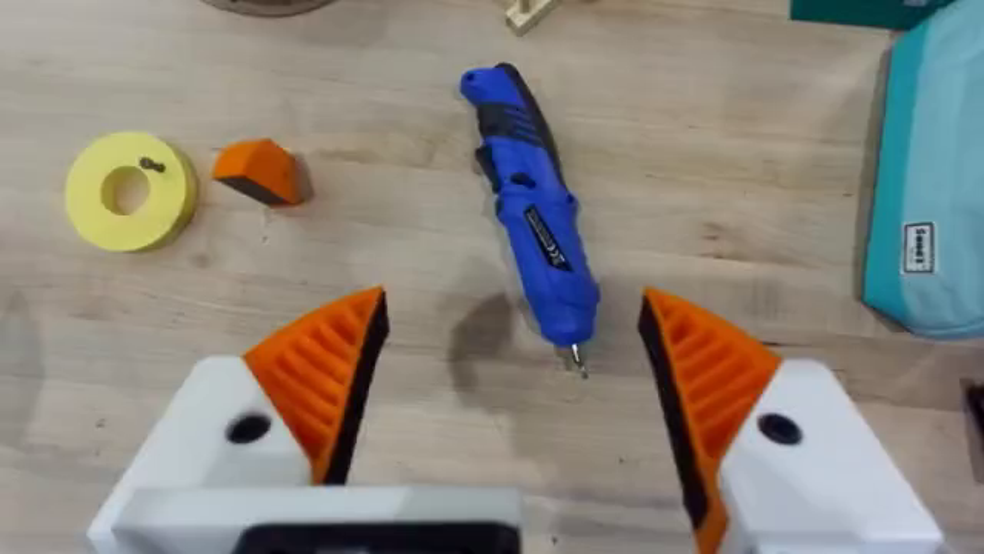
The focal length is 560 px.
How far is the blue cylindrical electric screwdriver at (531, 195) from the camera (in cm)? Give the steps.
Physical size ~ 19.8 cm
Endpoints: (486, 68), (584, 340)
Size in the image = sqrt((584 - 486)**2 + (340 - 68)**2) = 289 px
Distance from the camera = focal length * physical size / size in the image = 560 * 19.8 / 289 = 38.4 cm
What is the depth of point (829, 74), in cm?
42.2
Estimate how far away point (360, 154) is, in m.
0.423
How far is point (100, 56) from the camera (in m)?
0.435
